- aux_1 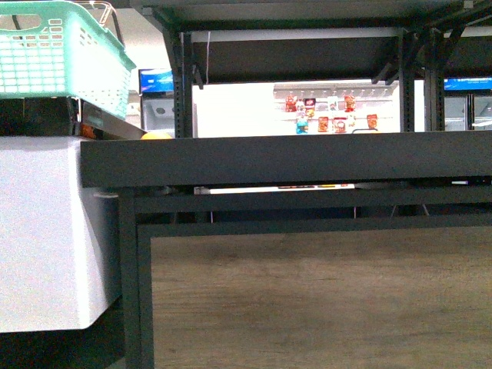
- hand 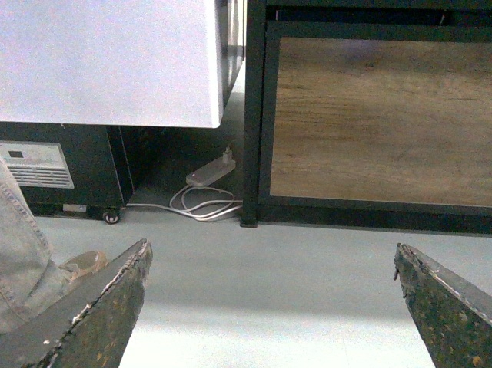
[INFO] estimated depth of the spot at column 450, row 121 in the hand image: 70.2 cm.
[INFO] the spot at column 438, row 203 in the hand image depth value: 83.1 cm.
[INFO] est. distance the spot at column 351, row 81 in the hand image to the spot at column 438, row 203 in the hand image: 43.5 cm.
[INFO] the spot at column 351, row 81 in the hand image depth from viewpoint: 66.8 cm.
